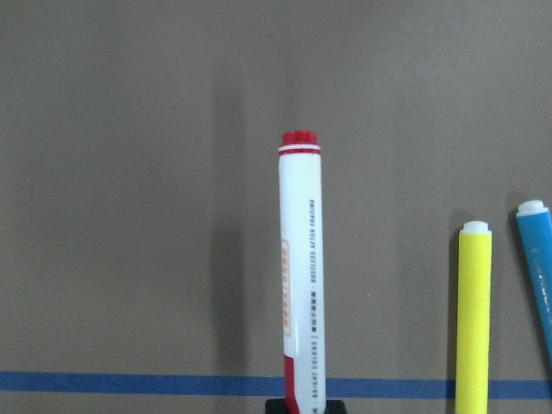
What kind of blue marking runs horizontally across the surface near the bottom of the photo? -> Stripe
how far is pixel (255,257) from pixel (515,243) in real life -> 14.1 centimetres
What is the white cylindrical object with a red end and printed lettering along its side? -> A marker pen
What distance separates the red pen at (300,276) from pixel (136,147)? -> 13.0 centimetres
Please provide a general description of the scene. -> A white item with a red end and printed text is positioned upright in the frame near the centre, with its lower end at dark gripper tips. A yellow item and a blue item, each with a white end, lie on the right side. The background is a plain greyish-brown surface crossed by a blue line near the bottom.
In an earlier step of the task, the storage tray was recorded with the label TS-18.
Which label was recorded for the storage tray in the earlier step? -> The storage tray was recorded with the label TS-18.
